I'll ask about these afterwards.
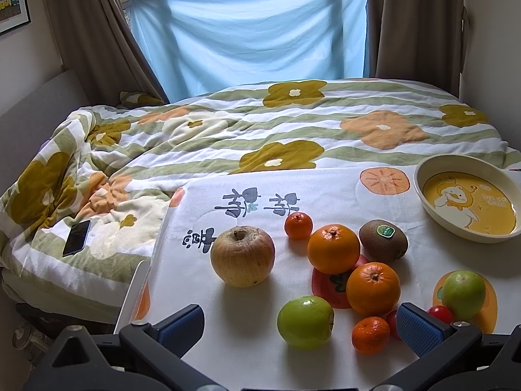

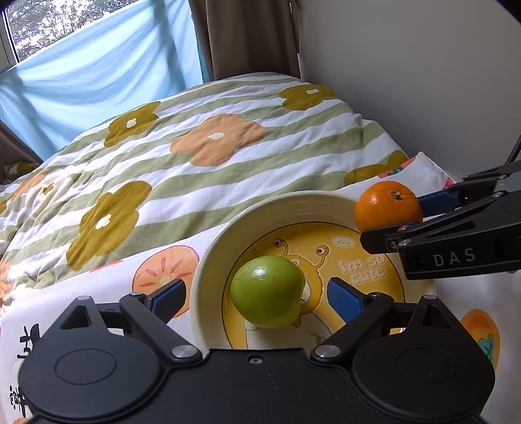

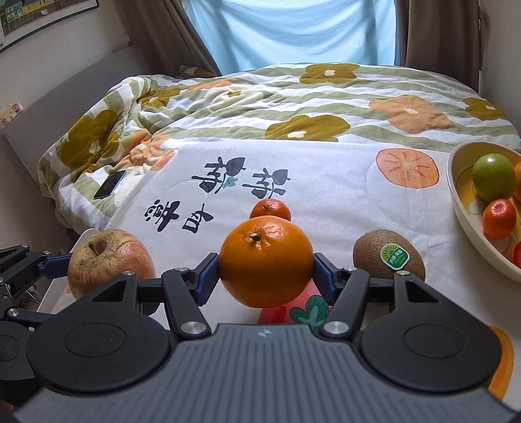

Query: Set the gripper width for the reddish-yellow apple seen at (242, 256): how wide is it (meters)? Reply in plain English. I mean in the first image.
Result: The width across the reddish-yellow apple seen at (242, 256) works out to 0.073 metres.
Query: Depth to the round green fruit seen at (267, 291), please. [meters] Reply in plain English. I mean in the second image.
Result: The round green fruit seen at (267, 291) is at a depth of 0.152 metres.
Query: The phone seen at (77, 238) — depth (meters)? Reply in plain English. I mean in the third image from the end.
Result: Relative to the camera, the phone seen at (77, 238) sits at a depth of 0.711 metres.
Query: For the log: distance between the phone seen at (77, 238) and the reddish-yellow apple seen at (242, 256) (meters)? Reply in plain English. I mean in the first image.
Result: The phone seen at (77, 238) and the reddish-yellow apple seen at (242, 256) sit about 0.722 metres from each other.
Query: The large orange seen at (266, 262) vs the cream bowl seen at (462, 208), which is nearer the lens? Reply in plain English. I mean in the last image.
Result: Looking at the large orange seen at (266, 262) and the cream bowl seen at (462, 208), the camera sits closer to the large orange.
